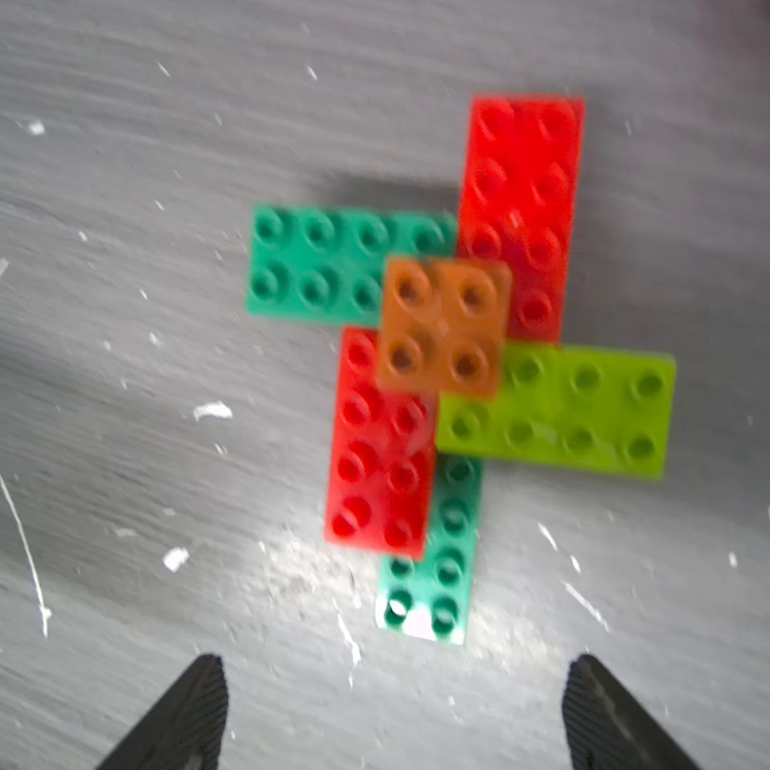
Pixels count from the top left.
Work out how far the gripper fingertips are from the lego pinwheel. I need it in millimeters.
74
